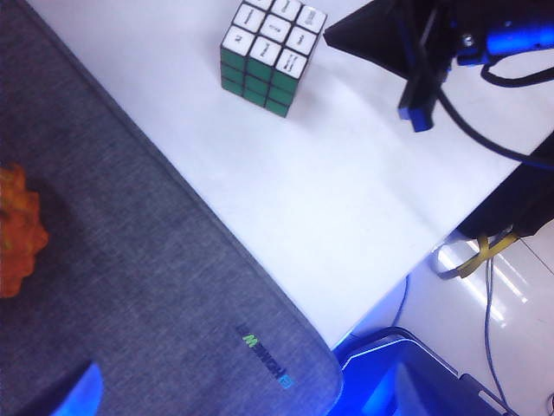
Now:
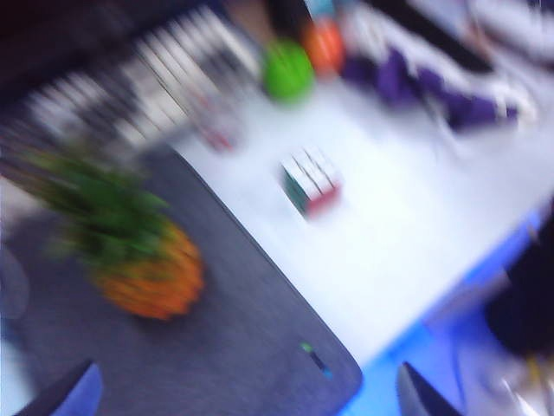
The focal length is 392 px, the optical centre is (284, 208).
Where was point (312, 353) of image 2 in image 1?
[260, 347]
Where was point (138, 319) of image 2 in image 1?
out of view
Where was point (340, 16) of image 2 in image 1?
out of view
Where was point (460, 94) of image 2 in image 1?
out of view
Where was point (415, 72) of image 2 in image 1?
out of view
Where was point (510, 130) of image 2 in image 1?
out of view
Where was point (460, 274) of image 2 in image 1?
[483, 197]
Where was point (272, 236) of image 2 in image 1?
[187, 135]
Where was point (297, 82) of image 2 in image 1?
out of view
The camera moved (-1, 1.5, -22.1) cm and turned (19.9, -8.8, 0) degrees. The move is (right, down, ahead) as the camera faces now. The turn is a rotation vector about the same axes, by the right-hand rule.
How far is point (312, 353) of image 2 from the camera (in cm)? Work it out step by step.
Match in image 1: (260, 347)
Lens distortion: small
Without the rotation = (260, 347) rotated by (-19.9, 8.8, 0) degrees = (322, 531)
Disparity in y = 531 − 353 = 178 px
Pixels from centre = 531 − 208 = 323 px
Depth = (focal length × move down − pixels from centre × move ahead) ÷ disparity = (392 × 1.5 − 323 × (-22.1)) ÷ 178 = (588 − (-7138.3)) ÷ 178 = 7726.3 ÷ 178 = 43.4 cm
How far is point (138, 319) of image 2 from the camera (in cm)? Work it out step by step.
Match in image 1: out of view, so can't triangulate
Depth by eye ≈ 45.5 cm
